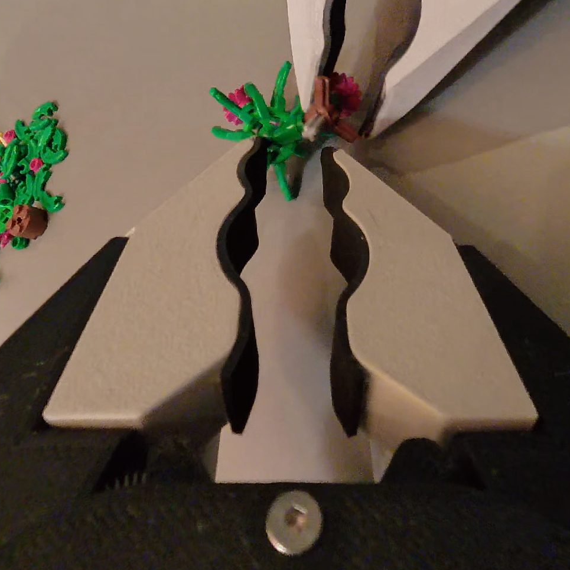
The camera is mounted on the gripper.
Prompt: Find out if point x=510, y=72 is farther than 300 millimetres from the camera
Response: No.

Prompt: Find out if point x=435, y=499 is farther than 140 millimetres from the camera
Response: No.

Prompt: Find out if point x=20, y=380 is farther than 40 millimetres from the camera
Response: Yes.

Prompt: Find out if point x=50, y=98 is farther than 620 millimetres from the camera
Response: No.

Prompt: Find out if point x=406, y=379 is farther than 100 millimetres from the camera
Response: No.

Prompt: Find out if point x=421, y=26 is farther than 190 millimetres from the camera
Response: No.

